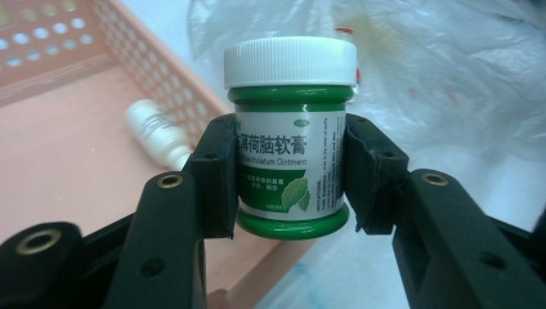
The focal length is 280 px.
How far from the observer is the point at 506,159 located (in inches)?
10.37

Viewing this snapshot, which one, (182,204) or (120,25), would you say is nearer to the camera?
(182,204)

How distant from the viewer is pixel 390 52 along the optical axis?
0.340 meters

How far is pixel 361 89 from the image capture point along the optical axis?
0.296 metres

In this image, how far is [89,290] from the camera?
2.31 inches

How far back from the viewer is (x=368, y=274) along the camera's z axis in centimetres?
19.2

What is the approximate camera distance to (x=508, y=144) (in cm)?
27.4

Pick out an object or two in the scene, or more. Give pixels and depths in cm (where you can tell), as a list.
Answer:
- green jar [291, 135]
- small white bottle [155, 131]: 20.3 cm

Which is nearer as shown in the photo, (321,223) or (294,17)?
(321,223)

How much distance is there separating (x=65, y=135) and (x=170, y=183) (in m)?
0.209

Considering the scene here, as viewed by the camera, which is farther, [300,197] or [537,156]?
[537,156]

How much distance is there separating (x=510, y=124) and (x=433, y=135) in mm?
96

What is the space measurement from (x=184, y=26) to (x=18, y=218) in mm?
244

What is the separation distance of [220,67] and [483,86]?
0.983ft

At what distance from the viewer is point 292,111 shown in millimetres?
74

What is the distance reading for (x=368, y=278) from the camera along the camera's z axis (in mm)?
191

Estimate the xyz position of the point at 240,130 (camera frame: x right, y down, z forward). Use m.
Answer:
(-0.011, -0.008, 0.089)

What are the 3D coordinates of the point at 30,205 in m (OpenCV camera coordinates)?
(-0.168, 0.035, 0.191)
